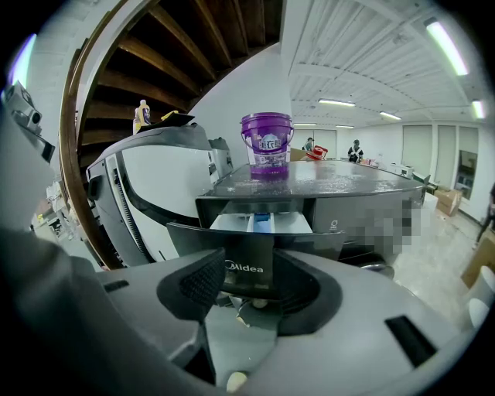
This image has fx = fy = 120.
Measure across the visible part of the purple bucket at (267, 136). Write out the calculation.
Real size ≈ 13.8 cm
Edge pixels: (244, 142), (289, 142)
Apparent size = 289 - 244 = 45 px
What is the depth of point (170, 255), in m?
0.420
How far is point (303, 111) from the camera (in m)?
3.782
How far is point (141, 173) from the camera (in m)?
0.320
